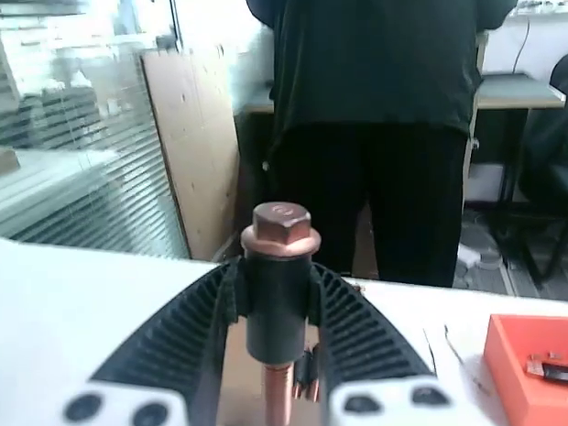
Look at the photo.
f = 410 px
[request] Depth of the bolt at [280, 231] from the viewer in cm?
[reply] 12cm
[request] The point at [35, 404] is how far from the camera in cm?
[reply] 39cm
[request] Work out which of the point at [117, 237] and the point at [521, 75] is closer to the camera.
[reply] The point at [117, 237]
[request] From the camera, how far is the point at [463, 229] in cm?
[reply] 178cm
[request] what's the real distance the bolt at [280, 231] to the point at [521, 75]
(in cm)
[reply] 177cm
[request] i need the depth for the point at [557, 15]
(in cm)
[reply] 150cm
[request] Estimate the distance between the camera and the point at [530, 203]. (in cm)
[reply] 177cm
